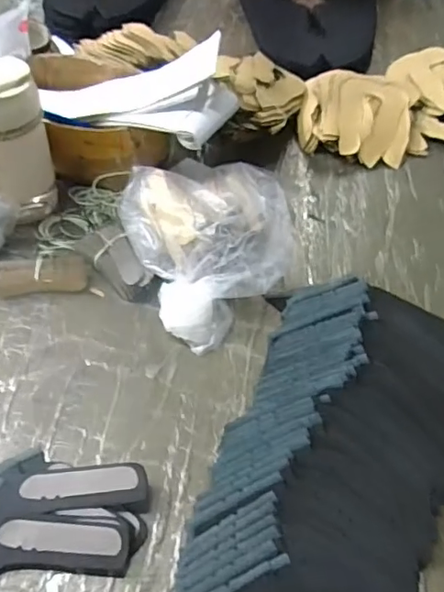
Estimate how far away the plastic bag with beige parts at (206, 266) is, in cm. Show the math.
Endpoints: (201, 163), (201, 354)
Actual span ≈ 18.9 cm
Apparent span = 354 − 163 = 191 px
Focal length ≈ 540 px
Distance = focal length × actual span / apparent span = 540 × 18.9 / 191 = 53.4 cm
